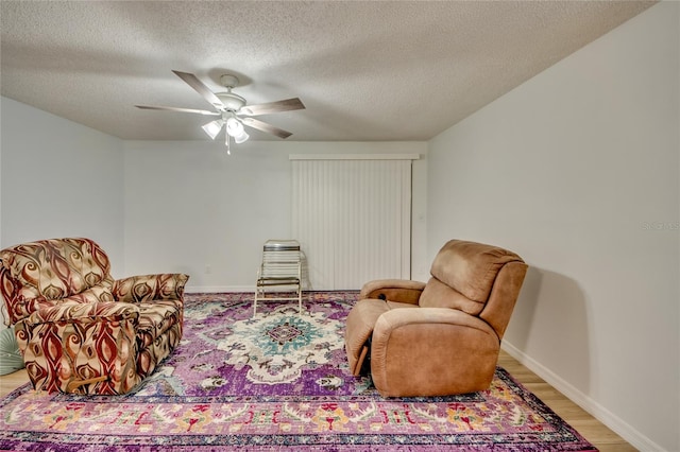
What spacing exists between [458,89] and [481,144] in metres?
0.74

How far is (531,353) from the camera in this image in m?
2.25

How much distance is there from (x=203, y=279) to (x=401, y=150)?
137 inches

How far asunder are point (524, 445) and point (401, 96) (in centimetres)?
254

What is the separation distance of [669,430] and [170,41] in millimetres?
3315

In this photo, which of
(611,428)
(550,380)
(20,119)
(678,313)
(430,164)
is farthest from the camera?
(430,164)

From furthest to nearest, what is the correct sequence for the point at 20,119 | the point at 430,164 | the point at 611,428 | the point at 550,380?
the point at 430,164 → the point at 20,119 → the point at 550,380 → the point at 611,428

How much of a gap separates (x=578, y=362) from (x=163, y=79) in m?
3.51

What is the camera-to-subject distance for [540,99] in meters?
2.14

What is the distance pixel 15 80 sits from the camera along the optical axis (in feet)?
7.28

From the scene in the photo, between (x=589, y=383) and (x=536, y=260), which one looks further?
(x=536, y=260)

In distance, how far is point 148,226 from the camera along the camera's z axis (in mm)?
4156

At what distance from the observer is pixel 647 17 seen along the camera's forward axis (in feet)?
4.77

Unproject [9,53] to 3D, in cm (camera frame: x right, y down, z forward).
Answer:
(-213, -111, 185)

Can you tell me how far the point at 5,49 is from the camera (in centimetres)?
179

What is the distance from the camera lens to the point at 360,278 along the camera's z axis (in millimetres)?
4309

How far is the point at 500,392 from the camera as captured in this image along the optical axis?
196 centimetres

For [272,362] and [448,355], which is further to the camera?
[272,362]

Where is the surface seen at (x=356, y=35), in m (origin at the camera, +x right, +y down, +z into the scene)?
(0.09, -1.10, 1.65)

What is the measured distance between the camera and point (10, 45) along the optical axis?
1.75 meters

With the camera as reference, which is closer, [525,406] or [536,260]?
[525,406]

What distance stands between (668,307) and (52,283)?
11.8 feet

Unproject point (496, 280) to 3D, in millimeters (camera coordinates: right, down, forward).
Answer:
(1006, 351, 1842)
